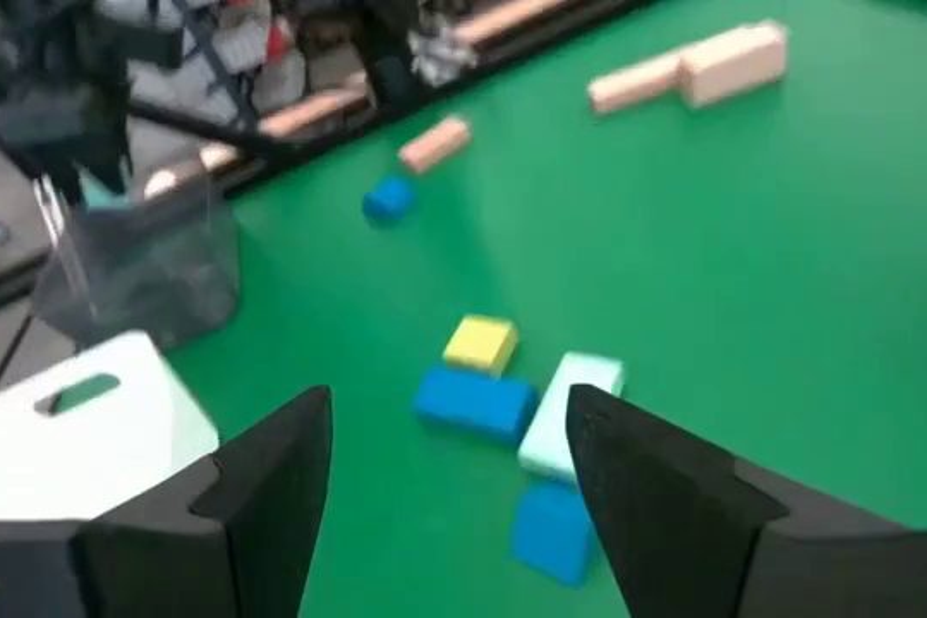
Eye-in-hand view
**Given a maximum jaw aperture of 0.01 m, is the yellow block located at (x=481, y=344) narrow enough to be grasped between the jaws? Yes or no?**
No.

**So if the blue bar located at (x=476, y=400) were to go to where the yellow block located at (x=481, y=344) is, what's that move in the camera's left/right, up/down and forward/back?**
Right by 0.006 m, then up by 0.028 m, then forward by 0.022 m.

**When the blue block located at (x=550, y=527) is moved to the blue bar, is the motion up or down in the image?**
Up.

